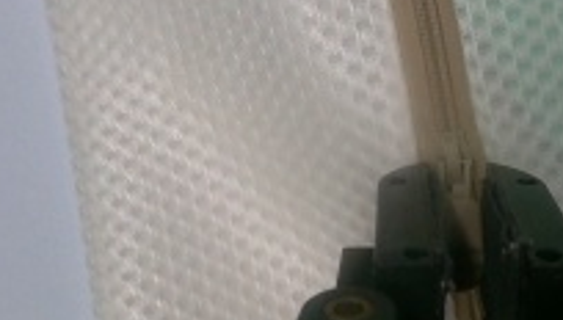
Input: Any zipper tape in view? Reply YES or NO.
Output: YES.
